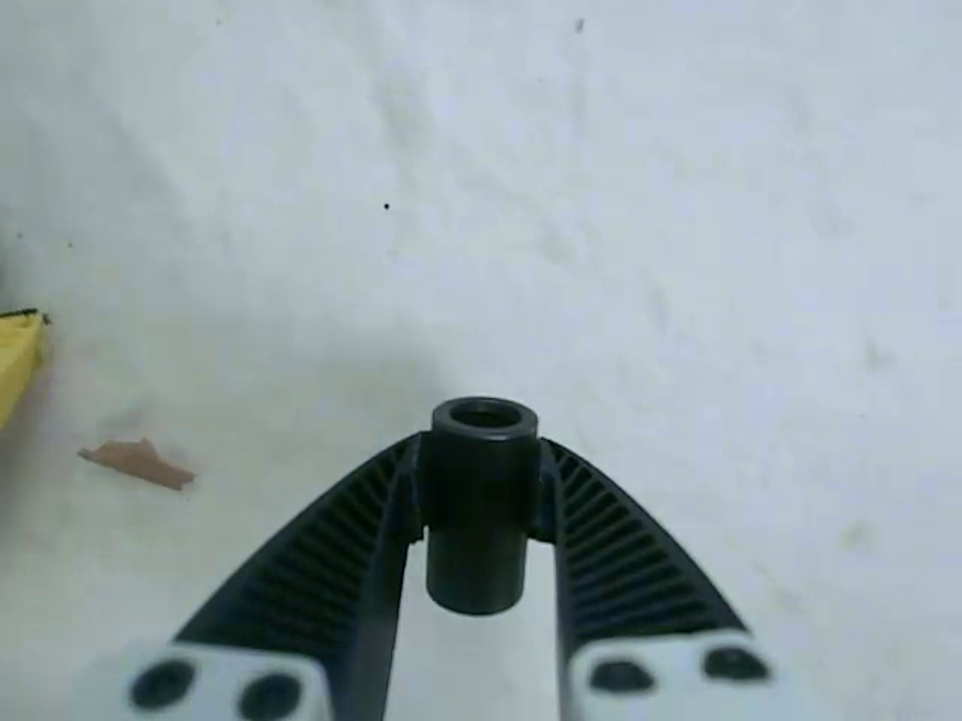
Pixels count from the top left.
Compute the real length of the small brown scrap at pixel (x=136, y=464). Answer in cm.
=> Roughly 2.2 centimeters.
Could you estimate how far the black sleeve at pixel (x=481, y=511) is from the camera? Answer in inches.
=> Roughly 4.8 inches.
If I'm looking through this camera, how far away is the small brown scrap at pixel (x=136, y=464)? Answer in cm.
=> Roughly 15.8 centimeters.
